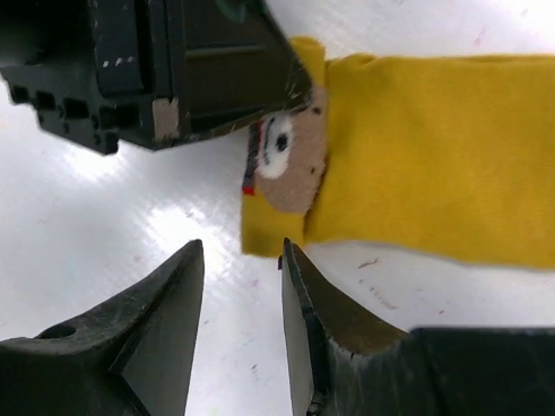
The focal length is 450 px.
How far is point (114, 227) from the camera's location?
211 millimetres

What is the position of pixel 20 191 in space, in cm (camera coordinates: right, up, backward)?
(-13.1, 0.8, -22.0)

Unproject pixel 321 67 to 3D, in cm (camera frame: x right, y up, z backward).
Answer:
(1.8, 5.8, -18.2)

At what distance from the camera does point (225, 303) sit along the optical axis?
7.98 inches

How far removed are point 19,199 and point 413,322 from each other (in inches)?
7.79

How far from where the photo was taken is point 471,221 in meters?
0.180

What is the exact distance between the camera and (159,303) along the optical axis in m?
0.092

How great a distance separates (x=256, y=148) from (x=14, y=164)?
0.131 meters

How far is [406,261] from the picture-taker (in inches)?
7.47

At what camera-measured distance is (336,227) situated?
18.7cm

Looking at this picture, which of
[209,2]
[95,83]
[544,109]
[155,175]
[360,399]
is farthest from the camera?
[155,175]

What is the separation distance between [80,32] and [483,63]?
0.498 ft

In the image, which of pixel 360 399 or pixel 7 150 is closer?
pixel 360 399

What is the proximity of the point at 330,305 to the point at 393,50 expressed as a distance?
13.6 centimetres

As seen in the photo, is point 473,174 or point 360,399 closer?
point 360,399

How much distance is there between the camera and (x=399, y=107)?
0.181 meters

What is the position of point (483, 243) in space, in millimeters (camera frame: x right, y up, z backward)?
(82, -14, -181)

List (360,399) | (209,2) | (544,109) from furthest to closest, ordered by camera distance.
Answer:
(544,109) → (209,2) → (360,399)

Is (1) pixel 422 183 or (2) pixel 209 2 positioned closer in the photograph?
(2) pixel 209 2

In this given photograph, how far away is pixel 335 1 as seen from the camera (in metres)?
0.194

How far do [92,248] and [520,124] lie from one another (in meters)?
0.197

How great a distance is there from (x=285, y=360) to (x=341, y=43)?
5.56 inches

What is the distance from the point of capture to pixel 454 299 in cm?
18.7
